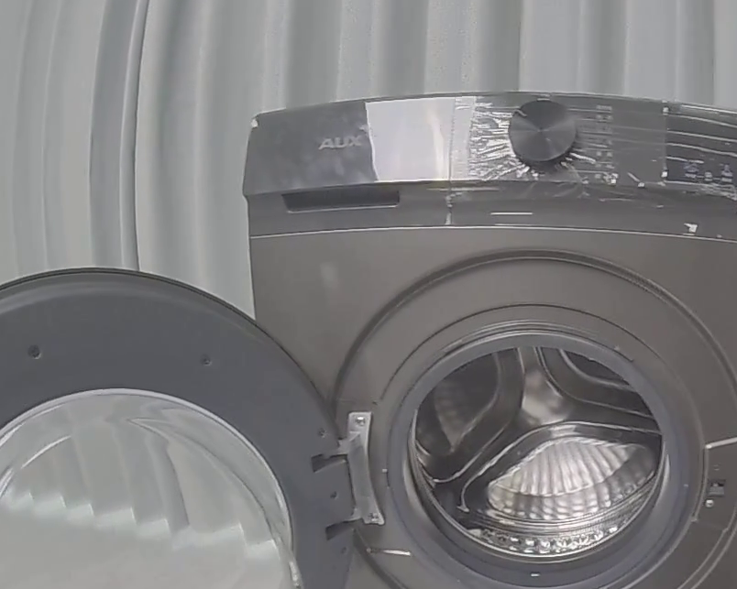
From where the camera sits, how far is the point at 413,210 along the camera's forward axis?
463mm

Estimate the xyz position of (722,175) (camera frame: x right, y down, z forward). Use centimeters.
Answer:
(29.7, -12.6, 35.0)

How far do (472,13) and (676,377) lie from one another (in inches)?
33.69

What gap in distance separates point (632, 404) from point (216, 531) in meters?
0.593

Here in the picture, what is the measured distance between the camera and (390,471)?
19.91 inches

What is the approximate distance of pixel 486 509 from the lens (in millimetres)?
738

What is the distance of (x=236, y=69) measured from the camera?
115.2 centimetres

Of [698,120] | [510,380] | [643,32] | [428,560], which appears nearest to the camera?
[698,120]

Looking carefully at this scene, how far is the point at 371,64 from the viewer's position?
1028mm

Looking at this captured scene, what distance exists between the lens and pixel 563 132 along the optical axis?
1.298 feet

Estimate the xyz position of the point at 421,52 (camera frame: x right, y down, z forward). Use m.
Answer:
(0.084, -0.526, 1.033)

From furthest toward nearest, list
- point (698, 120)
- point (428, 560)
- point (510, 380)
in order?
point (510, 380) → point (428, 560) → point (698, 120)

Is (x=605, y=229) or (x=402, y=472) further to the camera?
(x=402, y=472)

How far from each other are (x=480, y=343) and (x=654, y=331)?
0.170 metres

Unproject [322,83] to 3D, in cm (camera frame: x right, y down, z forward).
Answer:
(-12.0, -46.8, 110.3)

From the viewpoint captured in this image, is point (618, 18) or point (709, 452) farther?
point (618, 18)

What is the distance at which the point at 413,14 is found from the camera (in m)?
1.013

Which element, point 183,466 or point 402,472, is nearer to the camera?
point 183,466

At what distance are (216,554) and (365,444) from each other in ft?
0.625

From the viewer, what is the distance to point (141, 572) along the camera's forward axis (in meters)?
0.373

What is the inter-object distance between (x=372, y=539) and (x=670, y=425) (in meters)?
0.371

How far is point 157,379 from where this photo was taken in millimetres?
389

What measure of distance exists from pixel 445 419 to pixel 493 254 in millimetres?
416
